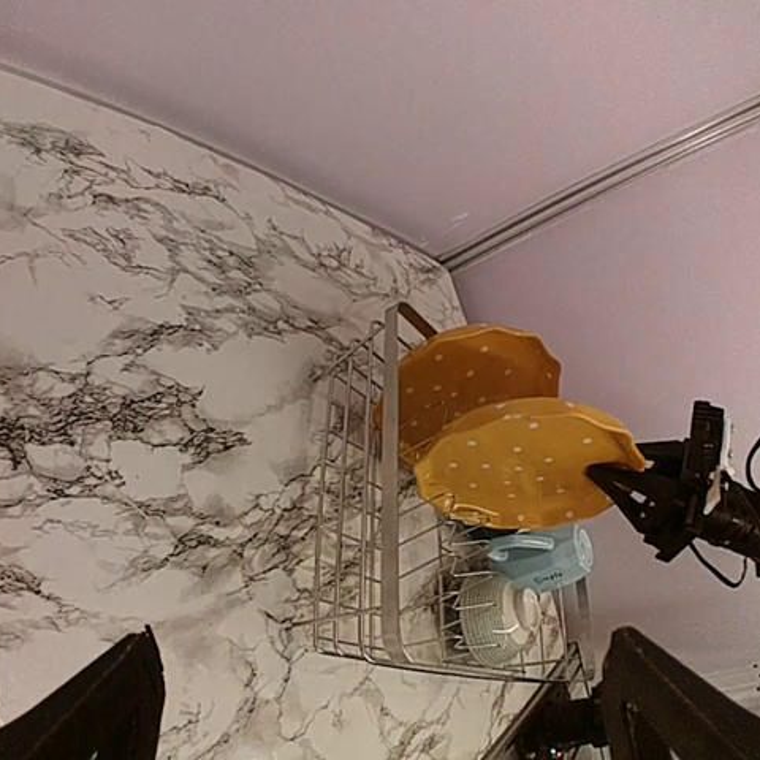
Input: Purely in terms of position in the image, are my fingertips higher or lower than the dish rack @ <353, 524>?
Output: lower
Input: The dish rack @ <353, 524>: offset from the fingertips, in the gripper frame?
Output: left by 2.2 cm, down by 22.6 cm, forward by 32.5 cm
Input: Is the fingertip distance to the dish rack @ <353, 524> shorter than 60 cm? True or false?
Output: true
